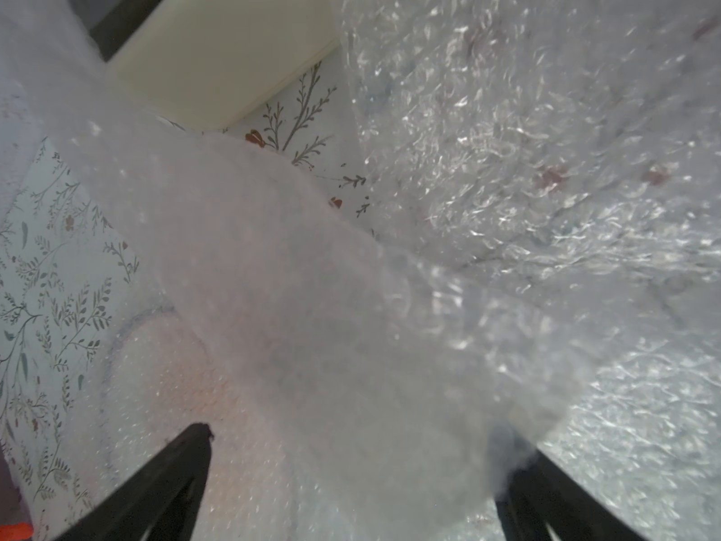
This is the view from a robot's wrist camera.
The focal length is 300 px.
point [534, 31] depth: 11.1 cm.
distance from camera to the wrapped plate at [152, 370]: 23.3 cm.
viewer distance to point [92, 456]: 28.9 cm.
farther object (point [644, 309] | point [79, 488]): Point [79, 488].
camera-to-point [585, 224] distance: 10.9 cm.
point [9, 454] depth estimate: 38.1 cm.
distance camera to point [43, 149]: 29.4 cm.
